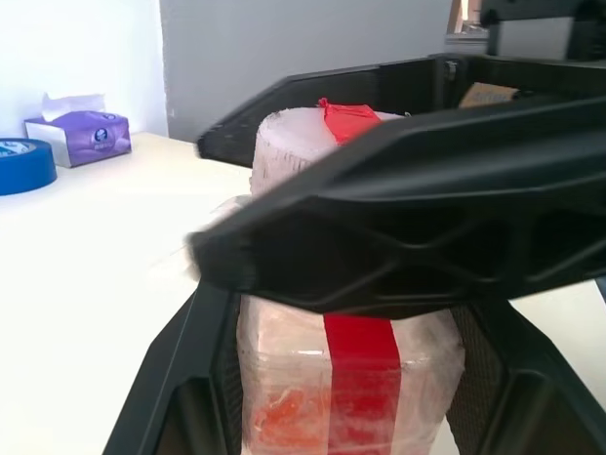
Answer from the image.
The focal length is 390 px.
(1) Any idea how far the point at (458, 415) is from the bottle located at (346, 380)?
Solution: 23mm.
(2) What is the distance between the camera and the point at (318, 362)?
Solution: 64mm.
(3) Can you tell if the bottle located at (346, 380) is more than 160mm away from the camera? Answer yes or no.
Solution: No.
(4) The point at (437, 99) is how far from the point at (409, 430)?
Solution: 82mm.
